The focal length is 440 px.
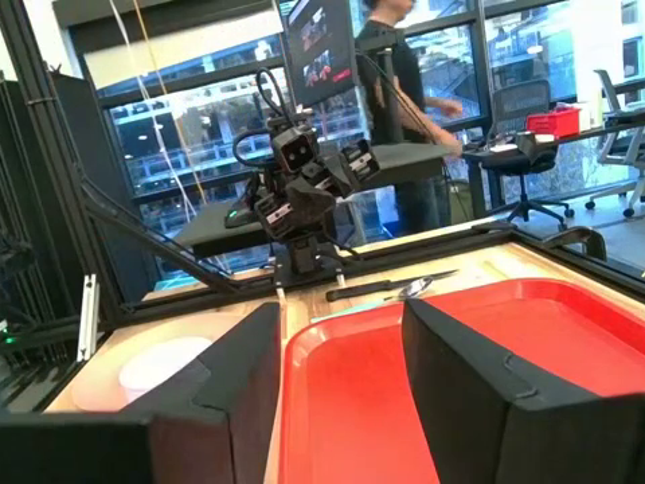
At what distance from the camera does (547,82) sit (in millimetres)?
3675

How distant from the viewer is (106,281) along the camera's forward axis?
738 mm

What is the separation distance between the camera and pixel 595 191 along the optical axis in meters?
3.524

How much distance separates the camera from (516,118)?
3.710m

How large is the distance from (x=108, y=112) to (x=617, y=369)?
3797 mm

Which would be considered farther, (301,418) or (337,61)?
(337,61)

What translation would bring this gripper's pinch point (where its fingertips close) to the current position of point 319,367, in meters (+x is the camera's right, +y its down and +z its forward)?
(-0.009, 0.125, 0.393)

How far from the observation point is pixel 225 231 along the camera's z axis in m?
1.097

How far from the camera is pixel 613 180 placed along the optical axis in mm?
3566

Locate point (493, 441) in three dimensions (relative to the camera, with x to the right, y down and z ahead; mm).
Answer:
(25, 30, 66)

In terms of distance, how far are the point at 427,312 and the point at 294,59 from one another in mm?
1491

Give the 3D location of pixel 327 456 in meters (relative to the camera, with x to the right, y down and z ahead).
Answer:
(0.003, 0.179, 0.366)

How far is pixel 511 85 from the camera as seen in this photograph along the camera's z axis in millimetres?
3655

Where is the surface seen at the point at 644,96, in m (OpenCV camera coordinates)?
(2.662, -1.210, 3.772)

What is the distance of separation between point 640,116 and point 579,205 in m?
1.417

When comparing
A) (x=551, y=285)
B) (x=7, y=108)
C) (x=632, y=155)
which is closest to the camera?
(x=551, y=285)

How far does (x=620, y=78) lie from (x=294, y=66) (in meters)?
3.478

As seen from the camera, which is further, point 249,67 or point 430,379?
point 249,67

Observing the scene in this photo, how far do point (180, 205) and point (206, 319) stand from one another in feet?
10.096

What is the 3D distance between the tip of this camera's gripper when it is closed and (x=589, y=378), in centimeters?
37.9

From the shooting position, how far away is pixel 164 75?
11.240 ft

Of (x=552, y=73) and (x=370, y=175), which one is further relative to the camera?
(x=552, y=73)

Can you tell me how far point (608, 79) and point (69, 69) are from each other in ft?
13.658

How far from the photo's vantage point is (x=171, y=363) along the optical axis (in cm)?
57.4

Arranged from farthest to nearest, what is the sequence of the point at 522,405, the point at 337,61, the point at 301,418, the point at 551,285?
the point at 337,61
the point at 551,285
the point at 301,418
the point at 522,405

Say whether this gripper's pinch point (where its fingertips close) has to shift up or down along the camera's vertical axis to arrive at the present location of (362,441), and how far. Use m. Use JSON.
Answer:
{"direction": "down", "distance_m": 0.151}

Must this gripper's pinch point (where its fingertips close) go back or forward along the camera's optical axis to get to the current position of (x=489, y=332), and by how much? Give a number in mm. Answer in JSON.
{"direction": "forward", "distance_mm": 393}
